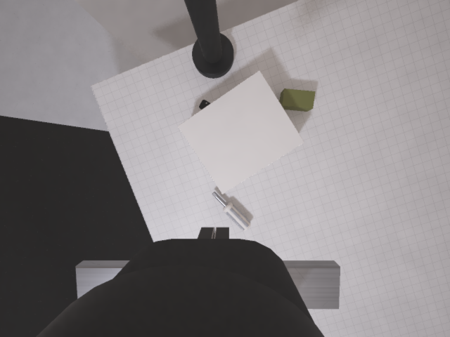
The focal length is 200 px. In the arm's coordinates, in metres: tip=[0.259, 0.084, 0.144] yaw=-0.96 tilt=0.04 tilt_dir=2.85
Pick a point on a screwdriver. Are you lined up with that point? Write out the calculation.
Screwdriver: pixel (234, 213)
Going straight down, the gripper lands at: (226, 182)
Offset right in the picture ≈ 0.015 m
Offset up in the picture ≈ -0.080 m
Picture right, in the arm's axes = (cos(yaw), sin(yaw)) = (cos(-0.96), sin(-0.96)) = (0.574, -0.819)
Picture up, in the arm's axes = (-sin(yaw), cos(yaw)) = (0.819, 0.574)
Move = offset right × picture right + offset up × picture up = 0.015 × (0.574, -0.819) + (-0.080) × (0.819, 0.574) = (-0.057, -0.058) m
Goal = tip + move = (0.259, 0.084) + (-0.057, -0.058) = (0.202, 0.026) m
Length of the move = √((-0.057)² + (-0.058)²) = 0.081 m
Lined up (within 0.02 m)? 0.081 ≥ 0.02, so no
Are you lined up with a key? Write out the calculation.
Key: pixel (203, 104)
Going straight down, the gripper lands at: (226, 182)
Offset right in the picture ≈ -0.053 m
Offset up in the picture ≈ 0.165 m
Picture right, in the arm's axes = (cos(yaw), sin(yaw)) = (cos(-0.96), sin(-0.96)) = (0.574, -0.819)
Picture up, in the arm's axes = (-sin(yaw), cos(yaw)) = (0.819, 0.574)
Move = offset right × picture right + offset up × picture up = -0.053 × (0.574, -0.819) + 0.165 × (0.819, 0.574) = (0.105, 0.138) m
Goal = tip + move = (0.259, 0.084) + (0.105, 0.138) = (0.364, 0.222) m
Length of the move = √(0.105² + 0.138²) = 0.173 m
Lined up (within 0.02 m)? 0.173 ≥ 0.02, so no
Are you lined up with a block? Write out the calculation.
Block: pixel (297, 100)
Going straight down, the gripper lands at: (226, 182)
Offset right in the picture ≈ 0.145 m
Offset up in the picture ≈ 0.163 m
Picture right, in the arm's axes = (cos(yaw), sin(yaw)) = (cos(-0.96), sin(-0.96)) = (0.574, -0.819)
Picture up, in the arm's axes = (-sin(yaw), cos(yaw)) = (0.819, 0.574)
Move = offset right × picture right + offset up × picture up = 0.145 × (0.574, -0.819) + 0.163 × (0.819, 0.574) = (0.217, -0.025) m
Goal = tip + move = (0.259, 0.084) + (0.217, -0.025) = (0.476, 0.059) m
Length of the move = √(0.217² + (-0.025)²) = 0.218 m
Lined up (within 0.02 m)? 0.218 ≥ 0.02, so no
